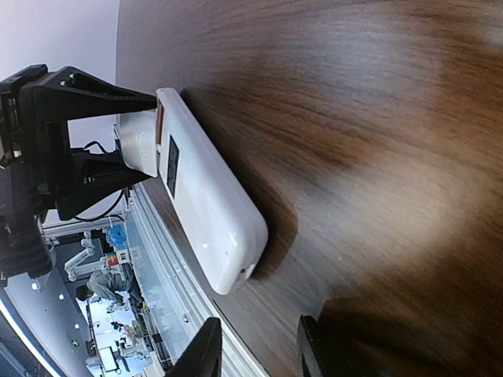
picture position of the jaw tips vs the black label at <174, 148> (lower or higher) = Lower
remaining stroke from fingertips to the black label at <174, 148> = 0.074 m
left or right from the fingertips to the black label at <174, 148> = Left
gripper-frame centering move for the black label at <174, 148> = Left: 0.046 m, up: 0.050 m
